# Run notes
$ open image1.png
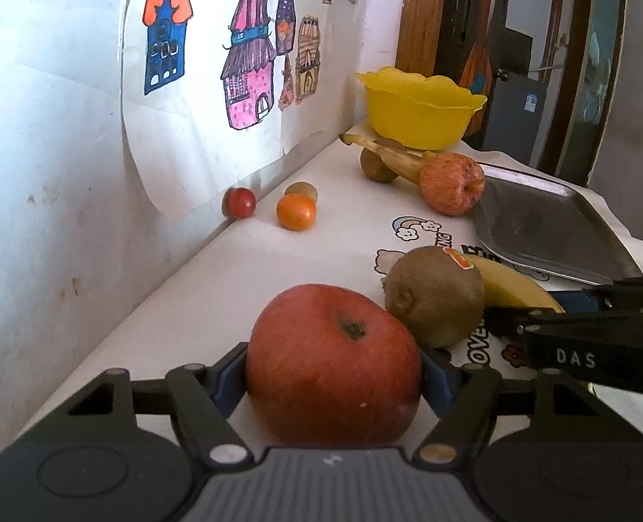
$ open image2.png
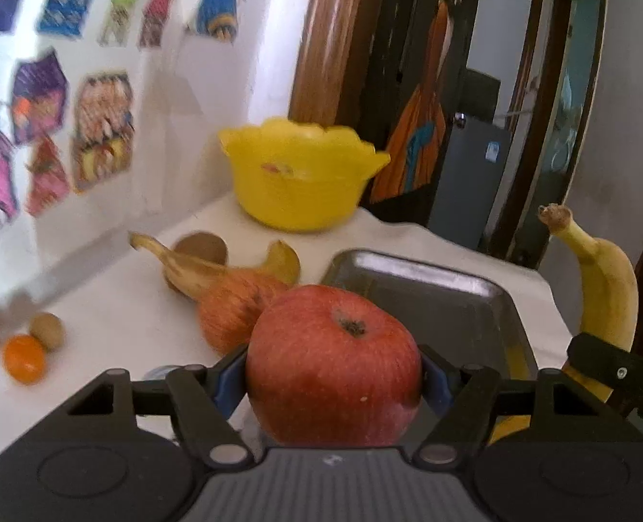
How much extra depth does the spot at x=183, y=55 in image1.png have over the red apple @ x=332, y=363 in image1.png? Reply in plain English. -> That's about 3 in.
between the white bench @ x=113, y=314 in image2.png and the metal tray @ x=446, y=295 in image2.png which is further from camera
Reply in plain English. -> Probably the metal tray.
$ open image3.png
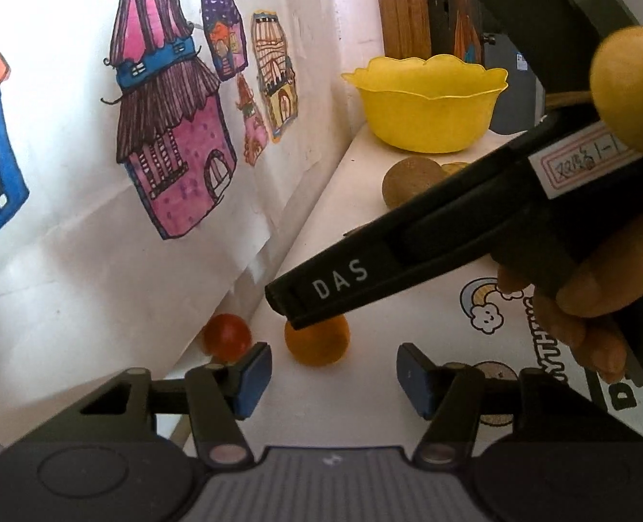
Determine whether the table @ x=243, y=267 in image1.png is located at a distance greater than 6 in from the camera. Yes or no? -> Yes
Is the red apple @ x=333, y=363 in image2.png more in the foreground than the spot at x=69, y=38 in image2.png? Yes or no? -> Yes
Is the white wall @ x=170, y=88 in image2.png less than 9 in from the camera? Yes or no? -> No
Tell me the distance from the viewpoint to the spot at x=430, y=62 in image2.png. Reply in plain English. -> The camera is 35 in from the spot at x=430, y=62 in image2.png.
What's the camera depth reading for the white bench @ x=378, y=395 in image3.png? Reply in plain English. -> Roughly 6 in.
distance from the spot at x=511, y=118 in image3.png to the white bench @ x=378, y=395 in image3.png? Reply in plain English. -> Somewhere around 76 in.
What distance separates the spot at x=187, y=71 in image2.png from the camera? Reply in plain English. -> It's 14 in away.
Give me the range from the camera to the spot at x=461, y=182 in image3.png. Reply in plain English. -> It's roughly 3 in from the lens.
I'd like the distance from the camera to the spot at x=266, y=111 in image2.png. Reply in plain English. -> I'd estimate 21 in.
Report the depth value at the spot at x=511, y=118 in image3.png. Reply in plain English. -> About 63 in.
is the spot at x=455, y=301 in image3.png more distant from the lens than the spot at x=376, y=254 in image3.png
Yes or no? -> Yes
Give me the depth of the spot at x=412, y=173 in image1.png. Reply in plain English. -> That's 14 in.
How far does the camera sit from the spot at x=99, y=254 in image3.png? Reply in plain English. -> Around 4 in.
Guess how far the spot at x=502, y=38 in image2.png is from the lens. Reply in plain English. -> Close to 71 in.
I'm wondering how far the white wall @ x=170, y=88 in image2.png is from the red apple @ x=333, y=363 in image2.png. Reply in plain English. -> My estimate is 14 in.
